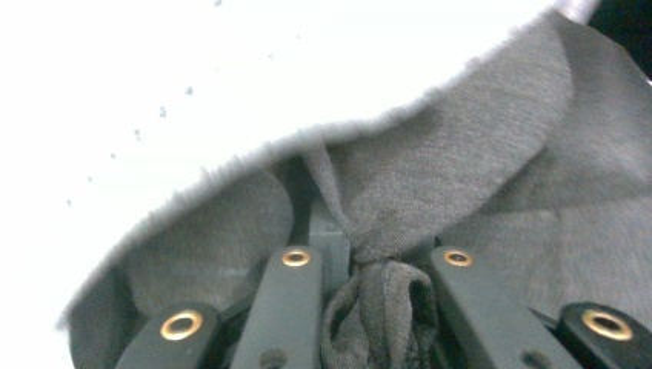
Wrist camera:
### what depth is the point at (x=449, y=169) at
A. 1.7 inches B. 3.7 inches C. 2.5 inches
B

### Okay, how far behind the point at (x=260, y=308) does the point at (x=377, y=208) sit?
A. 0.6 inches B. 2.1 inches C. 1.2 inches D. 0.3 inches
C

### Estimate depth: the point at (x=442, y=165).
A. 3.8 inches B. 1.8 inches C. 0.8 inches D. 0.4 inches
A

### The point at (x=377, y=208) from the point at (x=197, y=219), distance?
A. 3.7 inches B. 2.0 inches
B

### please estimate depth for the point at (x=197, y=219)
A. 3.8 inches B. 1.8 inches
A

### distance from camera to the point at (x=202, y=295)?
A. 1.8 inches B. 3.5 inches C. 1.0 inches
B

### Find the distance between the point at (x=202, y=295) and the point at (x=260, y=308).
A. 1.5 inches B. 0.4 inches C. 0.9 inches D. 0.6 inches
A

### How far from the camera would you say the point at (x=391, y=126) is?
A. 4.2 inches B. 2.3 inches
A

